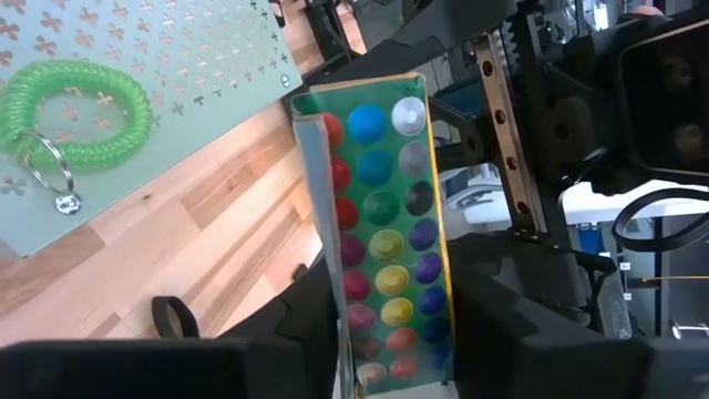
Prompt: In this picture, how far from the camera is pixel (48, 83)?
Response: Around 0.134 m

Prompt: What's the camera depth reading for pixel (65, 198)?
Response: Around 0.139 m

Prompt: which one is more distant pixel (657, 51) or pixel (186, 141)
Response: Pixel (186, 141)

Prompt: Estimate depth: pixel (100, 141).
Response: Around 0.147 m

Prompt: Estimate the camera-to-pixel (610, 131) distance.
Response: Around 0.129 m

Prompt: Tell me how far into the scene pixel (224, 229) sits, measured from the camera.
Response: Around 0.372 m

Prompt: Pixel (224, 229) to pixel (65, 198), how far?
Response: Around 0.237 m

